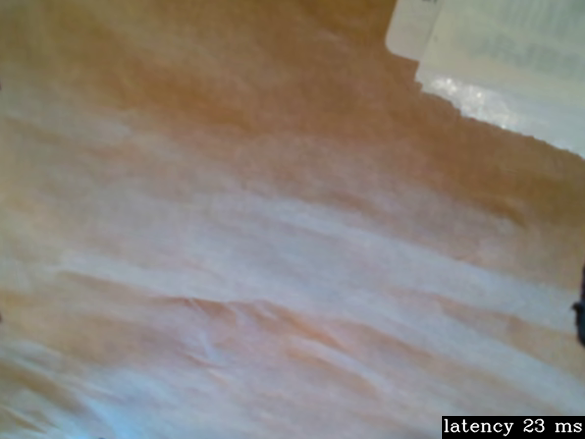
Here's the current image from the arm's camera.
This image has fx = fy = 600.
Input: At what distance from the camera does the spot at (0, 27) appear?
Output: ~16.2cm
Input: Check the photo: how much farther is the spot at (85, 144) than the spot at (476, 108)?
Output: ~4.4cm
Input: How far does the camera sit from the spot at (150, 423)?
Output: ~30.9cm
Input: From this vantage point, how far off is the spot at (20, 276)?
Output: ~25.0cm
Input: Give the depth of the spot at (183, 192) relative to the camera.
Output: ~18.6cm
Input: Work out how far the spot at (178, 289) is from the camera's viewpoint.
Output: ~22.6cm
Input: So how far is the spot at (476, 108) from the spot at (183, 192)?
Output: ~9.2cm
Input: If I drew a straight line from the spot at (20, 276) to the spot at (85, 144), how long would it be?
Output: ~9.5cm
